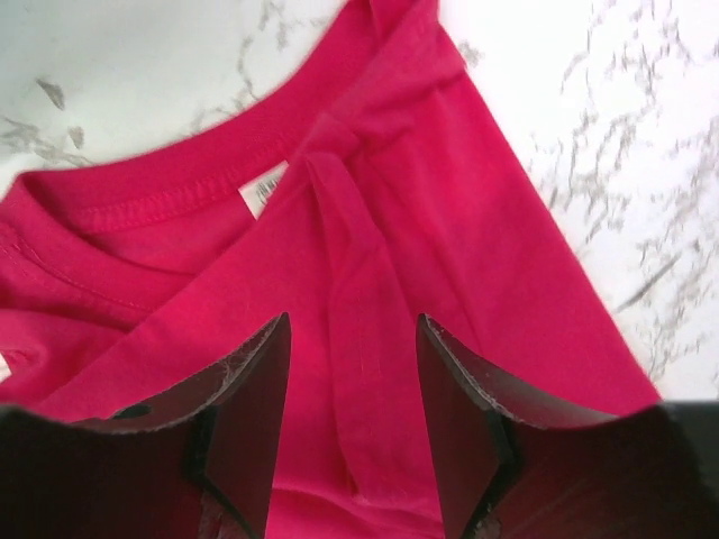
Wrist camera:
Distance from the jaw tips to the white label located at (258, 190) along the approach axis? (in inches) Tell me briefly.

Close to 2.8 in.

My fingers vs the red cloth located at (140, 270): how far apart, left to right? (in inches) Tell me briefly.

3.5 in left or so.

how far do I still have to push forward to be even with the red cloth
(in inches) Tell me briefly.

Close to 1.5 in.

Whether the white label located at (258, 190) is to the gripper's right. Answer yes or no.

no

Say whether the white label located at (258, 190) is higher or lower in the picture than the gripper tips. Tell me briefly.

In the picture, the white label located at (258, 190) appears higher than the gripper tips.

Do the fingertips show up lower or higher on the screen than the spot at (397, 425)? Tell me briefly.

The fingertips are higher in the shot.

